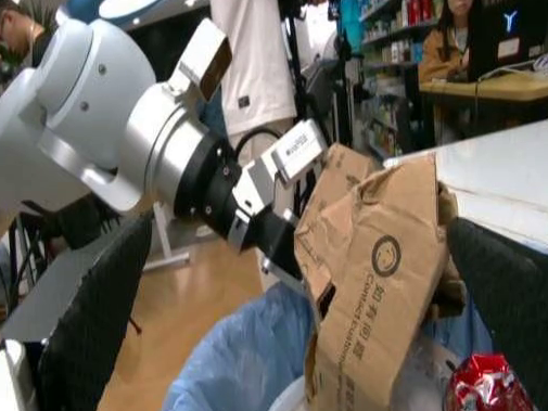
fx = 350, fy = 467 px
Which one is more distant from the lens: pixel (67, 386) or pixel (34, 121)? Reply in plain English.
Given pixel (67, 386) and pixel (34, 121), the farther one from the lens is pixel (34, 121).

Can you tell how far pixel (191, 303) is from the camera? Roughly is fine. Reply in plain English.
Pixel (191, 303) appears at a camera distance of 221 cm.

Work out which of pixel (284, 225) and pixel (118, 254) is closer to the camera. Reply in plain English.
Between pixel (118, 254) and pixel (284, 225), the nearer to the camera turns out to be pixel (118, 254).

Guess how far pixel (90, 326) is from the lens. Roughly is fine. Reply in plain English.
The range from the camera to pixel (90, 326) is 8 cm.

